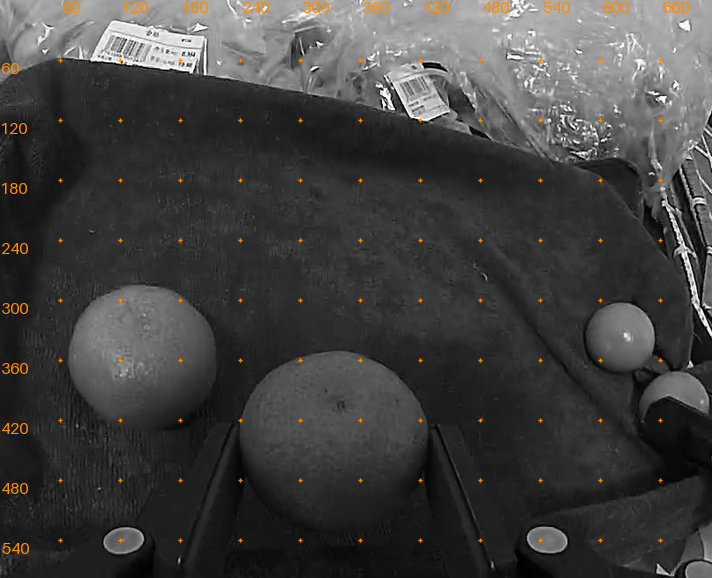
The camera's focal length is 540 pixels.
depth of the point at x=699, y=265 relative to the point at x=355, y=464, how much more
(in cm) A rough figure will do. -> 22 centimetres
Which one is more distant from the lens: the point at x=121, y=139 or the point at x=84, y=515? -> the point at x=121, y=139
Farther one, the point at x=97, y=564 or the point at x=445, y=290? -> the point at x=445, y=290
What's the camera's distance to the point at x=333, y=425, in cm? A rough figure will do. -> 10 centimetres
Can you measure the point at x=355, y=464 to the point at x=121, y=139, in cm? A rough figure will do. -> 18 centimetres
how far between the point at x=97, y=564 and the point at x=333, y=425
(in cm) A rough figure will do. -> 5 centimetres
